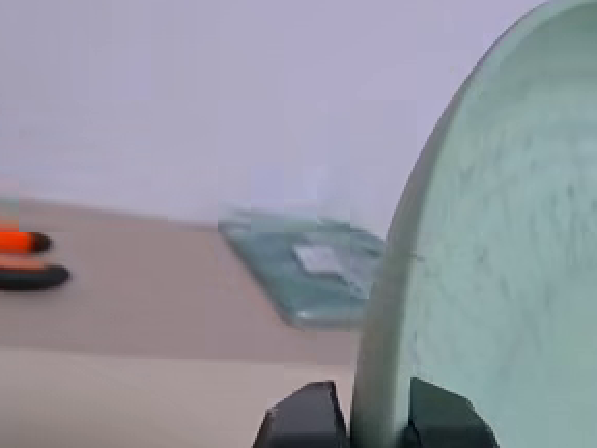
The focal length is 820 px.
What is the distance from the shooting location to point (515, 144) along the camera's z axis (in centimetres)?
14.6

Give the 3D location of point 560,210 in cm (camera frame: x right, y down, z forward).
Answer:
(4.8, -0.2, 15.2)

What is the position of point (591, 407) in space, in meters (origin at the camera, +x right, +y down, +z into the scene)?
(0.051, 0.032, 0.141)

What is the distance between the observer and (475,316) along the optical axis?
12.9 cm

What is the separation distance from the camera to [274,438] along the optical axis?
0.074 m

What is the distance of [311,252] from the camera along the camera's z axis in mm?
660

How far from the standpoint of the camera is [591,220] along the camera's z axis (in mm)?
158

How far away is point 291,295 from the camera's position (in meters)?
0.602

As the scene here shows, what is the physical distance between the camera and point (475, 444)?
0.074m

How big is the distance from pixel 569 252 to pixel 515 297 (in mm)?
21

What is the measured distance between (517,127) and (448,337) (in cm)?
4.4

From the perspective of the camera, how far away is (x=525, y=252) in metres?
0.142

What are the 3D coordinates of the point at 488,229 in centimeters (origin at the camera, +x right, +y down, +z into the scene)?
(3.1, 0.1, 13.6)

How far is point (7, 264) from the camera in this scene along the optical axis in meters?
0.496
